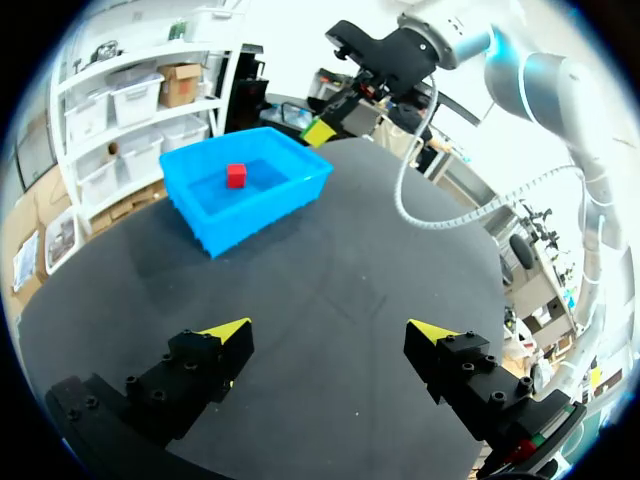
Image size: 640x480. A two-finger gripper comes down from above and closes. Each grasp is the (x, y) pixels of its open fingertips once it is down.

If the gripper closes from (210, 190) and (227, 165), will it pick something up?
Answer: No

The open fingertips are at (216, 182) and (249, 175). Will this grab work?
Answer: Yes

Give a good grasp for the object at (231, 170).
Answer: [[220, 181], [249, 181]]

